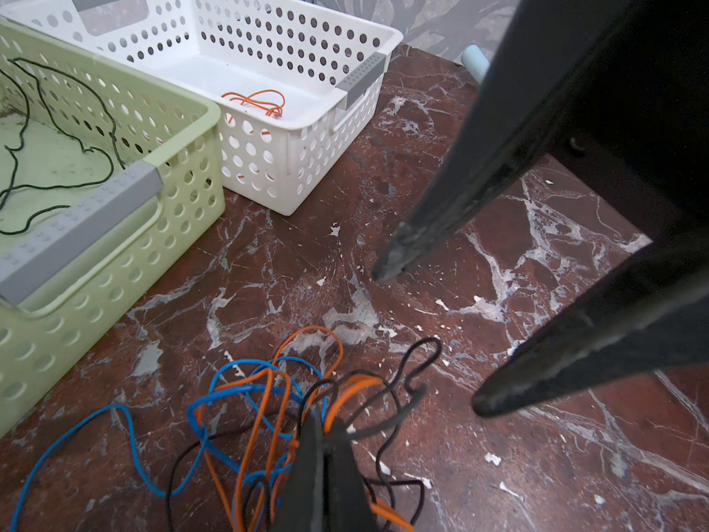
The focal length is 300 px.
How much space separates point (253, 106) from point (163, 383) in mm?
293

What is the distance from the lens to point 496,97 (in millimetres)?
68

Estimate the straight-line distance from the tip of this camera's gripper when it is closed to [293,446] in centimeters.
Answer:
7.9

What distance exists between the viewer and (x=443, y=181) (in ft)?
0.246

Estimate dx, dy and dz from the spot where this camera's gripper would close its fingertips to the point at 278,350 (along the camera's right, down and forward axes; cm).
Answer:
(-4.0, 0.0, 9.1)

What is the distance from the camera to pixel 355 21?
1.014ft

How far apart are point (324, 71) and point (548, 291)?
0.318 meters

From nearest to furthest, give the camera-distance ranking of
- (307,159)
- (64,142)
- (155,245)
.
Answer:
(155,245)
(307,159)
(64,142)

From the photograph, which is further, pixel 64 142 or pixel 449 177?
pixel 64 142

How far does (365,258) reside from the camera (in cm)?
23.9

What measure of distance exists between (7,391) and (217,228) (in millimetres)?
145

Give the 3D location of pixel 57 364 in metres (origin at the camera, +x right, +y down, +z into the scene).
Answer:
(-0.160, 0.049, 0.145)

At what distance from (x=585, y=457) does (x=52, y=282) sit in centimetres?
29.2

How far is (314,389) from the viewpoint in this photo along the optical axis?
0.174m

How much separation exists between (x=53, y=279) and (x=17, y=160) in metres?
0.211

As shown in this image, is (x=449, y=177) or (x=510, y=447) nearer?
(x=449, y=177)

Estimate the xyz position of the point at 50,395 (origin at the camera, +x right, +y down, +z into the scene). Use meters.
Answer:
(-0.168, 0.067, 0.149)

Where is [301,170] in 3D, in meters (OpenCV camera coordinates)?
(-0.042, -0.069, 0.230)

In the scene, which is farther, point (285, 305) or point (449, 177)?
point (285, 305)

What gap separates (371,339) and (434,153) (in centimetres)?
22.5

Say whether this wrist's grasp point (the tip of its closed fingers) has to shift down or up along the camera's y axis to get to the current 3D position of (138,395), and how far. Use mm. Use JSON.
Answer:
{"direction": "down", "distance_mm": 19}

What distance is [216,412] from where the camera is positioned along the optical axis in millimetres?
160

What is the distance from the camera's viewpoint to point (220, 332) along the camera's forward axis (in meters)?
0.186

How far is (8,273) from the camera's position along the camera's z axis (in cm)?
10.0

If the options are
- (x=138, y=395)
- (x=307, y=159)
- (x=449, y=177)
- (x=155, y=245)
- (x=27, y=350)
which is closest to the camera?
(x=449, y=177)

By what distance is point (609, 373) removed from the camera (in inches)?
2.60

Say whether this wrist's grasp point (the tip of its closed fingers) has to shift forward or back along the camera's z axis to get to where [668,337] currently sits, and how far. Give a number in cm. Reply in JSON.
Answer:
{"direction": "back", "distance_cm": 3.4}
